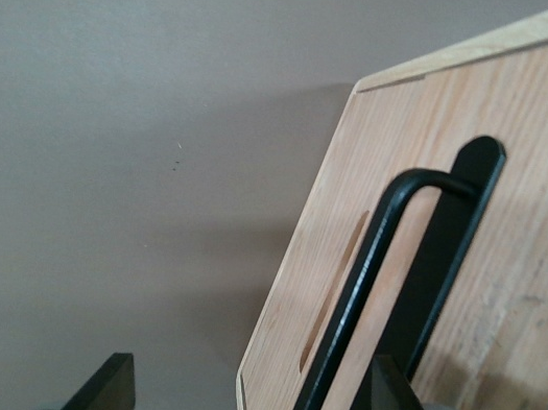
Find the gripper displacement, left-right and up-down in the camera view, that aligns it with the handle at <361, 300>. 4.3 centimeters right; 2.0 centimeters up
